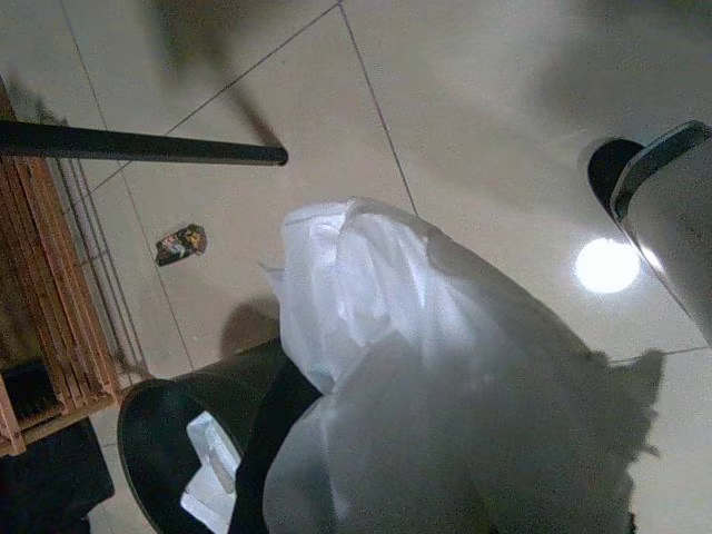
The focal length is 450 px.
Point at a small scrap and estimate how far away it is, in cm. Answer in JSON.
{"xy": [179, 241], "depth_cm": 83.2}
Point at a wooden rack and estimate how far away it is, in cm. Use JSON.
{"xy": [43, 289], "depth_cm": 94.2}
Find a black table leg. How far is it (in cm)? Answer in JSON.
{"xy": [134, 144], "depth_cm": 44.3}
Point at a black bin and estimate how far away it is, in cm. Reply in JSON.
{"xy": [156, 435], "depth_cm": 70.3}
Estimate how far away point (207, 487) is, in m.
0.675
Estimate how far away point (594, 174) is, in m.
0.501
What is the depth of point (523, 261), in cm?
56.6
